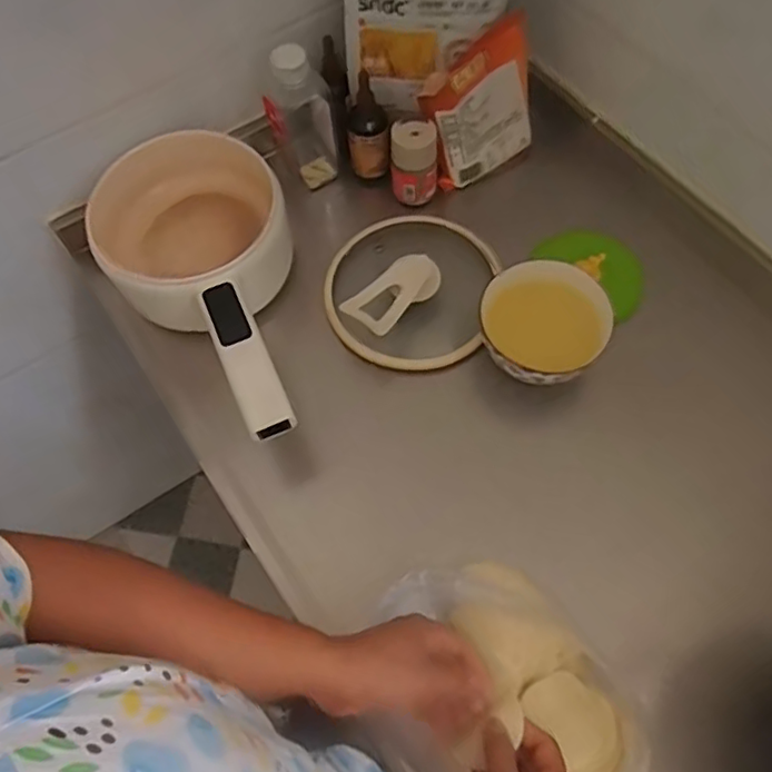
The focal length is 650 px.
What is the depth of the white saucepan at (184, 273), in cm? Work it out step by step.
Edge pixels: (89, 194), (296, 421)
True span: about 32.4 cm
Span in the image = sqrt((296 - 89)^2 + (421 - 194)^2) = 307 px
Distance = focal length * true span / span in the image = 650 * 32.4 / 307 = 68.6 cm
